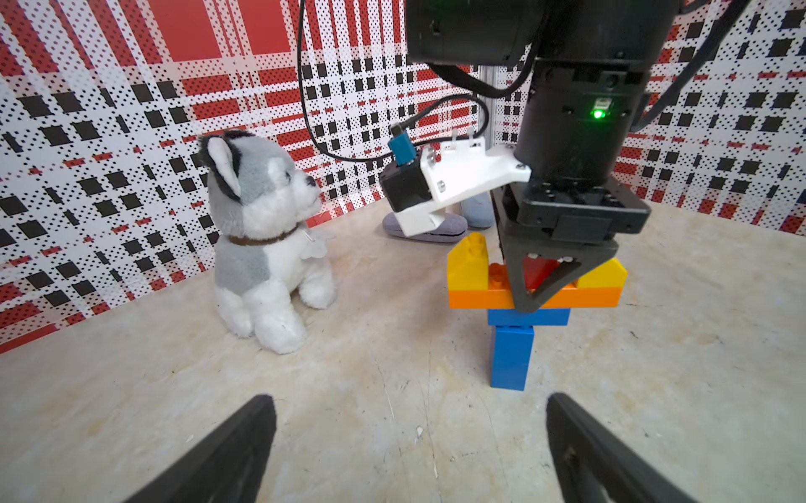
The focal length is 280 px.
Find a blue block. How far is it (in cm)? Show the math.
Pixel: (510, 346)
Endpoints: (490, 355), (529, 358)
Apparent size = √((529 - 490)² + (358 - 355)²) = 39 px
True size ≈ 3.4 cm
Distance = focal length × true size / apparent size = 280 × 3.4 / 39 = 24.4 cm
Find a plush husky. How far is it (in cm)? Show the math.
Pixel: (264, 196)
Endpoints: (257, 136), (283, 353)
Apparent size = √((283 - 257)² + (353 - 136)²) = 219 px
True size ≈ 23.2 cm
Distance = focal length × true size / apparent size = 280 × 23.2 / 219 = 29.7 cm
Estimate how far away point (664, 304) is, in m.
0.347
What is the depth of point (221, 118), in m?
0.483
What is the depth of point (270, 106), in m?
0.524
